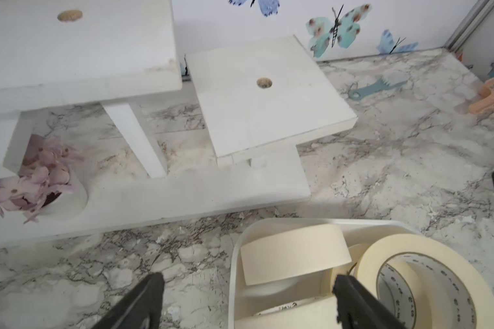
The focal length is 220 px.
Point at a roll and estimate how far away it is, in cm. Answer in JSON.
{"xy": [300, 251], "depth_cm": 19.8}
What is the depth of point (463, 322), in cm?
19.5
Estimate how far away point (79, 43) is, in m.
0.15
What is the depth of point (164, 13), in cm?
17.3
